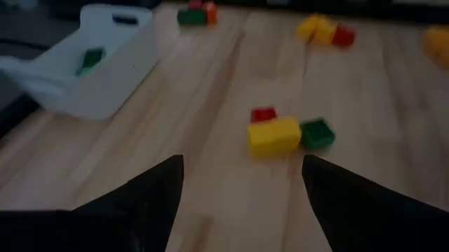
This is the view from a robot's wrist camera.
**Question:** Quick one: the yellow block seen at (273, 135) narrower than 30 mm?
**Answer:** Nope.

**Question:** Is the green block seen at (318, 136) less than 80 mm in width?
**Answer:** Yep.

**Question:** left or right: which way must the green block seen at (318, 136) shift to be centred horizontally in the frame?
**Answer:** Left.

